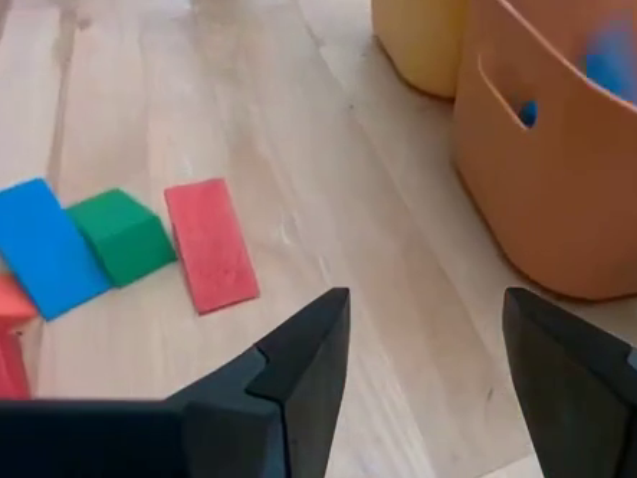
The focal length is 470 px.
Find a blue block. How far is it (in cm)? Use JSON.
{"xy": [52, 262], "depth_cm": 20.8}
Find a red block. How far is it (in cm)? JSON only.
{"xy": [204, 223], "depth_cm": 22.7}
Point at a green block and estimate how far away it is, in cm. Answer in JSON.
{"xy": [118, 226], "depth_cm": 21.2}
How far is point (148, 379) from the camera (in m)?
0.189
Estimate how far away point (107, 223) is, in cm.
21.5
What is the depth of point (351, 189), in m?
0.284
